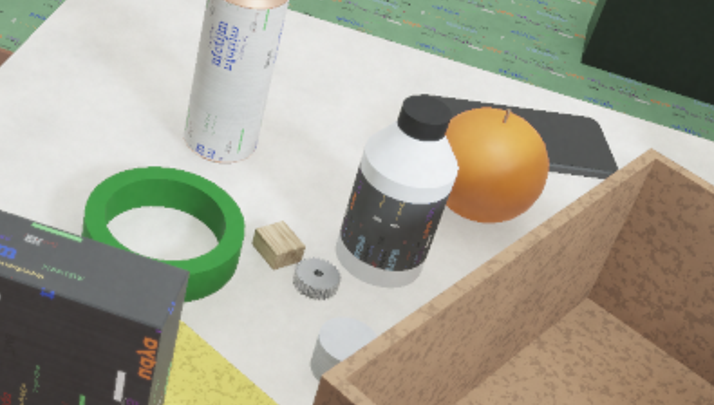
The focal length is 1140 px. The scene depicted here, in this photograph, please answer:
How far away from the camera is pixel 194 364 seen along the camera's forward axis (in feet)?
1.998

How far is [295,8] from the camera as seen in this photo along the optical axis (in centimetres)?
236.5

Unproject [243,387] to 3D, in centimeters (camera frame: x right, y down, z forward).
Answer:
(-6.0, 9.8, 60.5)

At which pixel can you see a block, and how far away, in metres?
(279,244), 0.721 metres

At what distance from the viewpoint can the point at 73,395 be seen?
484 millimetres

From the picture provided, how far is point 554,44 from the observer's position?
2486 mm

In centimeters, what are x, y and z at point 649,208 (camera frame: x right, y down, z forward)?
(17.6, 0.3, 71.6)

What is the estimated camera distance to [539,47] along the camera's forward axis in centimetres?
246.0

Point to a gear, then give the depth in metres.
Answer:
[317,279], 0.713 metres

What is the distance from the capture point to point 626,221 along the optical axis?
73.0 centimetres

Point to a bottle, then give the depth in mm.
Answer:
(398, 196), 690 mm

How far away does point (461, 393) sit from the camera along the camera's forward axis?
66.9 centimetres

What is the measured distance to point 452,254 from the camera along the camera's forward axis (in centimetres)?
77.8
